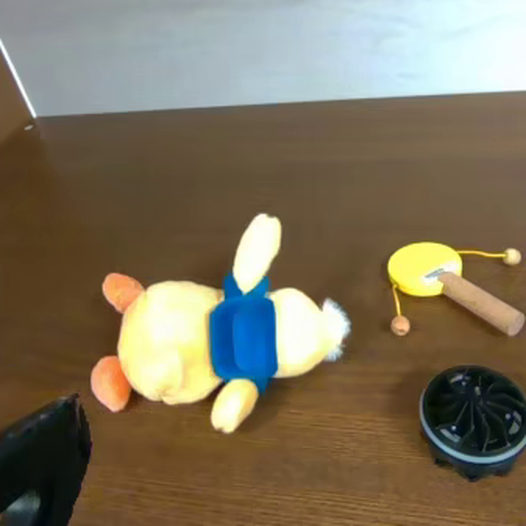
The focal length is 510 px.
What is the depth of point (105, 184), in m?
0.523
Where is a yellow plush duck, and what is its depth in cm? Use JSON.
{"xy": [239, 336], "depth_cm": 26.1}
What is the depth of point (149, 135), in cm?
61.0
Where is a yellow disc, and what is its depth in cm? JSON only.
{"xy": [419, 259], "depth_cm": 34.6}
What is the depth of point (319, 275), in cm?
36.8
